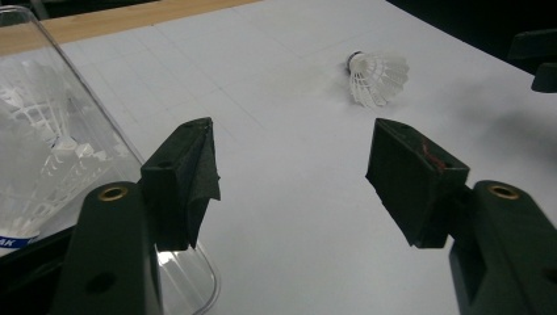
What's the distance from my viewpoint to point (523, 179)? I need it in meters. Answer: ~0.28 m
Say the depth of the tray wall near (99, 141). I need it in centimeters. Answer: ~23 cm
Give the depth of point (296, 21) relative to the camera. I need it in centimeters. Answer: ~42 cm
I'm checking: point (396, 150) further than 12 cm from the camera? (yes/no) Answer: no
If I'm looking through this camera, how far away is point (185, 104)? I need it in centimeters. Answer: ~28 cm
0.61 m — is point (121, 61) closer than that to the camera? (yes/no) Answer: yes
